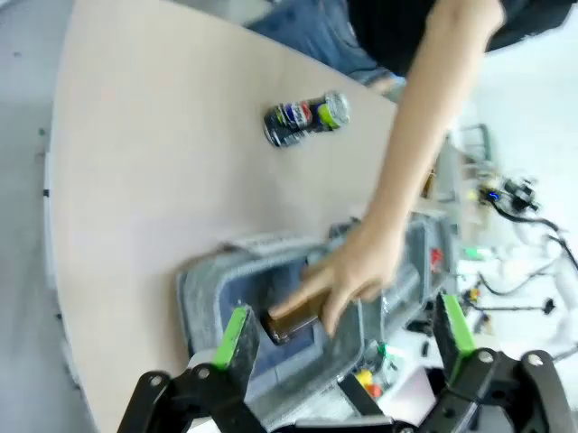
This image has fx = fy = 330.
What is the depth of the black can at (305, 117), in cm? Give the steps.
Actual size ≈ 13.4 cm
Endpoints: (264, 132), (347, 102)
Size in the image = √((347 - 264)² + (132 - 102)²) = 88 px
Distance from the camera = focal length × actual size / size in the image = 330 × 13.4 / 88 = 50.2 cm
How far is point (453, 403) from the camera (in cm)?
6.9
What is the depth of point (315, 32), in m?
0.673
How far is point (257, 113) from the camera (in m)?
0.491
